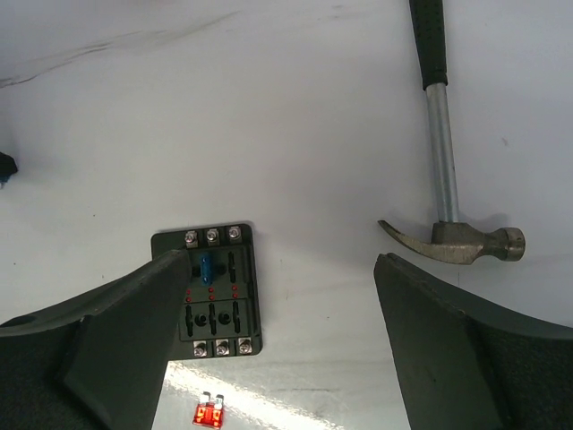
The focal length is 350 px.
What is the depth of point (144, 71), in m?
0.257
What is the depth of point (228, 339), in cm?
22.0
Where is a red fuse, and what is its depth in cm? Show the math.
Position in the image: (209, 411)
Edge pixels: (197, 407), (223, 413)
Span in the image = √((223 - 197)² + (413 - 407)²) = 27 px
True span ≈ 1.8 cm
Distance = focal length · true span / span in the image = 350 · 1.8 / 27 = 23.3 cm
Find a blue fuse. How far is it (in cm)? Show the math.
Position in the image: (206, 259)
Edge pixels: (206, 253), (206, 285)
Span in the image = 285 - 253 = 32 px
True span ≈ 1.9 cm
Distance = focal length · true span / span in the image = 350 · 1.9 / 32 = 20.8 cm
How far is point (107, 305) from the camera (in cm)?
8.6
